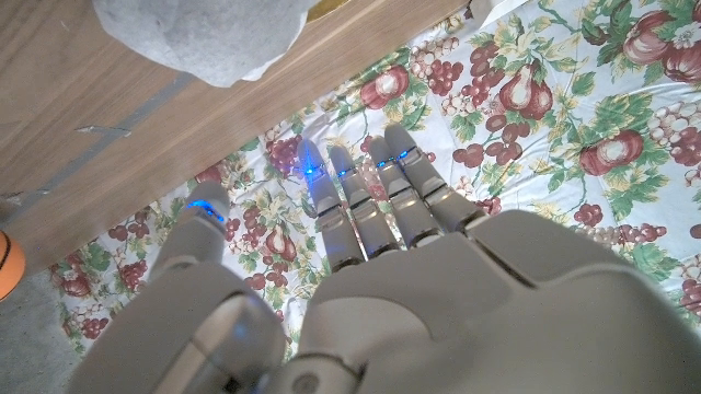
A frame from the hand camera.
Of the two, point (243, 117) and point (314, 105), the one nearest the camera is point (243, 117).
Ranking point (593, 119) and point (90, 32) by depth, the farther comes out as point (593, 119).
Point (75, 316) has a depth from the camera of 675 millimetres.
